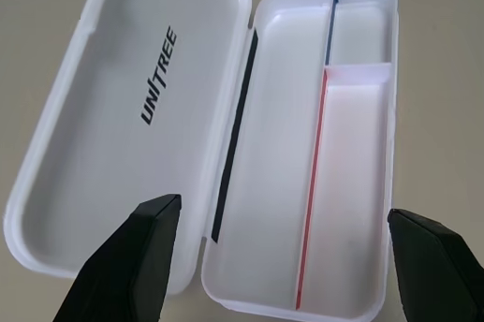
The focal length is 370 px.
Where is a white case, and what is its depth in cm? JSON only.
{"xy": [96, 161], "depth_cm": 14.7}
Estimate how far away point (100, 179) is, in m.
0.148
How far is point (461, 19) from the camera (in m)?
0.210
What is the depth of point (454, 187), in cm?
17.7
